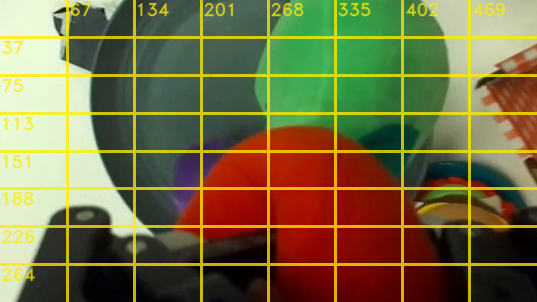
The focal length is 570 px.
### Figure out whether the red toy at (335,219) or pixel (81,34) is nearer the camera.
The red toy at (335,219)

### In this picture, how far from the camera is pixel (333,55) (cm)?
17.9cm

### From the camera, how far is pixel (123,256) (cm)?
11.6cm

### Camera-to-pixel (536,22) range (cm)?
37.6cm

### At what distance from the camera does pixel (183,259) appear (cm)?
11.4cm

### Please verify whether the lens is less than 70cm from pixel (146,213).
Yes

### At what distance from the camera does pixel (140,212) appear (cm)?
45.4cm

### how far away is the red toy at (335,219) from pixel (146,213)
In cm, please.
35.0cm

